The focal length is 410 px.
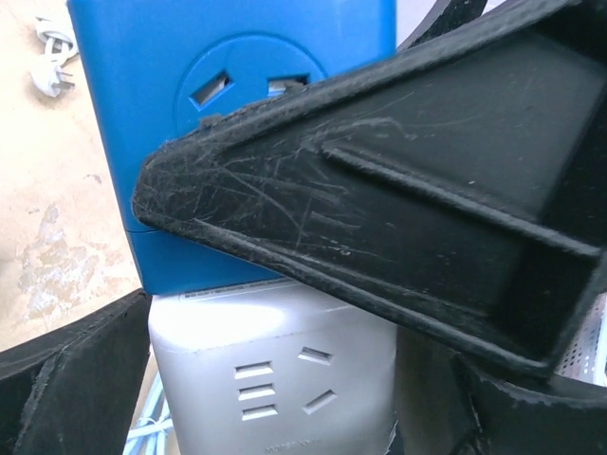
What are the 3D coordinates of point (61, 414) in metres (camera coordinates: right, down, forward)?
(-0.049, 0.038, 0.080)

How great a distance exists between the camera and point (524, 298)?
7.9cm

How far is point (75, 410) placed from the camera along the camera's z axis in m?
0.085

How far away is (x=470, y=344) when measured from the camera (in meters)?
0.074

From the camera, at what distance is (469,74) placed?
0.072m

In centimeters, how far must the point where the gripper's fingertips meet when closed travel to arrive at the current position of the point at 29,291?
32.9

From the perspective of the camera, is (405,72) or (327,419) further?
(327,419)

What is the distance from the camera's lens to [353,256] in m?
0.078

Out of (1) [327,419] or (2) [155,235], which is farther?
(1) [327,419]

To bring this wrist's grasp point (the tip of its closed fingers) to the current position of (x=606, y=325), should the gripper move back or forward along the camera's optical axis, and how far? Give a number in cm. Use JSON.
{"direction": "forward", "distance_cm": 36.9}

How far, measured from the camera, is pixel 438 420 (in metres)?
0.089

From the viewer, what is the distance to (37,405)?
7.2 cm

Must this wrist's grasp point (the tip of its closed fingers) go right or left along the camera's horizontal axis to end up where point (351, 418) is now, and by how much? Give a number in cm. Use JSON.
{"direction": "right", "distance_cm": 2.6}

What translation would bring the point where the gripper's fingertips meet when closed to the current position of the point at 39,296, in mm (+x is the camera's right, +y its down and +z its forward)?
(-234, 39, 222)

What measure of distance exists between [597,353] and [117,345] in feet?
1.881

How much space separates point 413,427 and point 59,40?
54.8 centimetres

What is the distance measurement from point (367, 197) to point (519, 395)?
0.040 meters

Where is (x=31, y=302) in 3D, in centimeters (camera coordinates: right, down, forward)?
(-25.2, 7.0, 36.4)

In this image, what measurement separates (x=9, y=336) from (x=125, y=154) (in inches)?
14.44

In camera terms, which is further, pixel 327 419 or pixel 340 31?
pixel 327 419

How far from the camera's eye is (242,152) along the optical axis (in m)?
0.072

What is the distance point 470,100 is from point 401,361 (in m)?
0.072

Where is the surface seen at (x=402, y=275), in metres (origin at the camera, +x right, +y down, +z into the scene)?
(0.019, 0.009, 0.080)

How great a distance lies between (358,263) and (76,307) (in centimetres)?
38.3

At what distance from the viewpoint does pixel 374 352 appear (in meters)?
0.102
